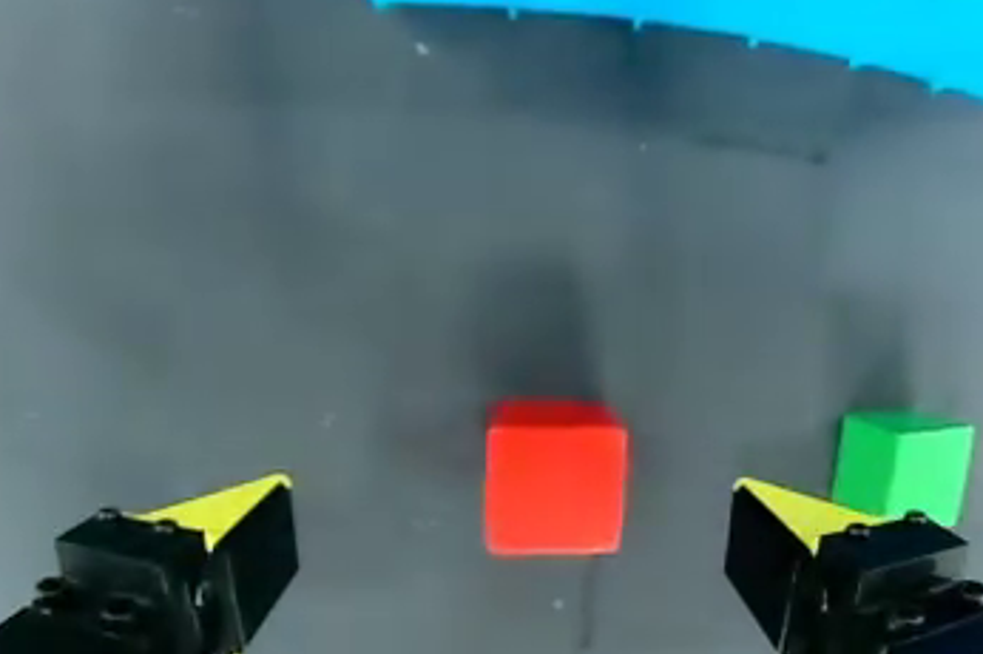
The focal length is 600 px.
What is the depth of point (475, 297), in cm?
15.1
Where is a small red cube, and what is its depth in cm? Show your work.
Pixel: (552, 450)
Edge pixels: (487, 479), (623, 479)
Apparent span = 623 - 487 = 136 px
Actual span ~ 2.9 cm
Depth = focal length * actual span / apparent span = 600 * 2.9 / 136 = 12.8 cm
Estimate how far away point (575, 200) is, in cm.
15.2
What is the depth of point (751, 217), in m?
0.153
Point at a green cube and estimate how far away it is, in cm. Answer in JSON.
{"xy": [904, 464], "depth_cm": 12.3}
